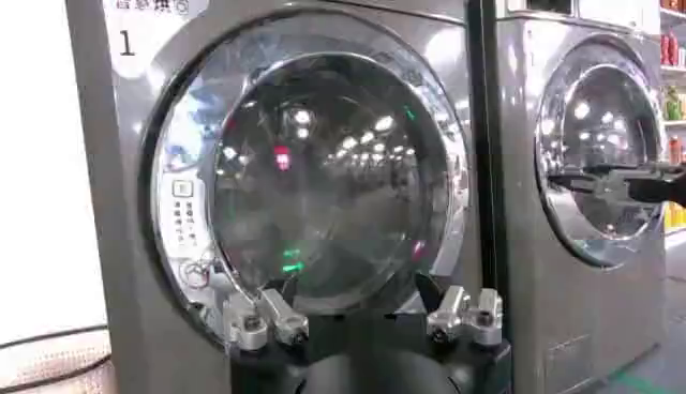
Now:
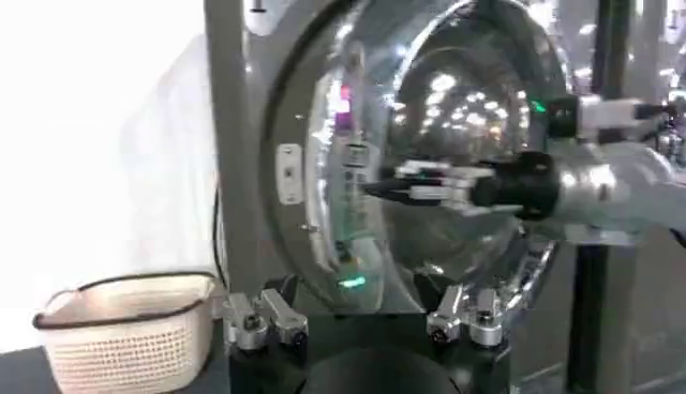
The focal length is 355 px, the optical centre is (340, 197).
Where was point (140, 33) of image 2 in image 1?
[50, 80]
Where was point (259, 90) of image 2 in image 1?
[134, 131]
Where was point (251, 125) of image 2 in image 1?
[127, 166]
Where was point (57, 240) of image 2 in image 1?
out of view
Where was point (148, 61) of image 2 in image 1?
[60, 108]
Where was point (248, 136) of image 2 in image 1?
[125, 176]
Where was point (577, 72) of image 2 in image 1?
[454, 102]
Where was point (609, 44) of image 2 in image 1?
[481, 77]
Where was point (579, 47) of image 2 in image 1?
[453, 81]
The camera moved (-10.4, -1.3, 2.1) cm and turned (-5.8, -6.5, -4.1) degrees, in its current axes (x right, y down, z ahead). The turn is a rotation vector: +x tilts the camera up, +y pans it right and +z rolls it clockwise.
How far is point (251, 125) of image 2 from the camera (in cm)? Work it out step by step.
Match in image 1: (127, 166)
Lens distortion: small
Corrected for the turn = (127, 166) rotated by (5.8, 6.5, 4.1) degrees = (180, 119)
Disparity in x = 180 - 251 = -71 px
Pixels from centre = 180 - 340 = -160 px
Depth = (focal length * move right - pixels from centre * move ahead) / disparity = (355 * (-10.4) - (-160) * 2.1) / (-71) = (-3692 - (-336)) / (-71) = -3356 / (-71) = 47.3 cm
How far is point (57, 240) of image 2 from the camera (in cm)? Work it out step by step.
Match in image 1: out of view, so can't triangulate
Depth ~ 113.3 cm
